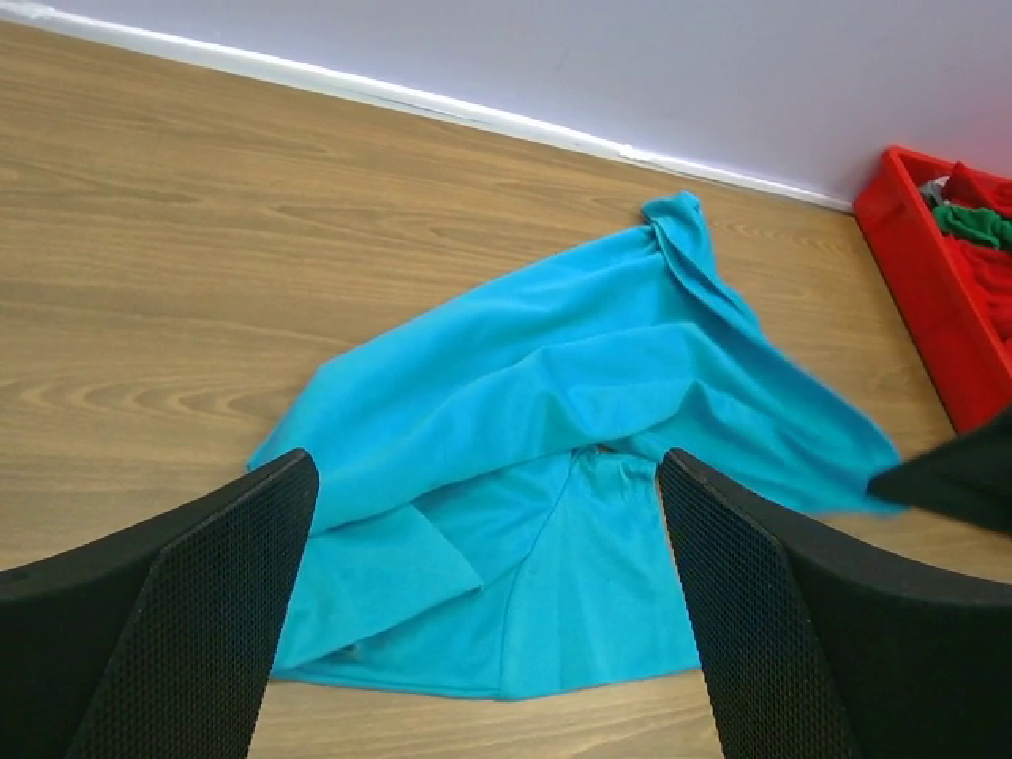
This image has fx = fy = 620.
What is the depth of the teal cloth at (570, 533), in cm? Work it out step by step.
True span ≈ 27.5 cm
Edges: (455, 299), (642, 678)
Span in pixels = √((642 − 455)² + (678 − 299)²) = 423 px
Depth = focal length × true span / span in pixels = 620 × 27.5 / 423 = 40.3 cm
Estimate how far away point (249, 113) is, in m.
0.502
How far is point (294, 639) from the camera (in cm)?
30.9
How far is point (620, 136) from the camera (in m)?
0.649
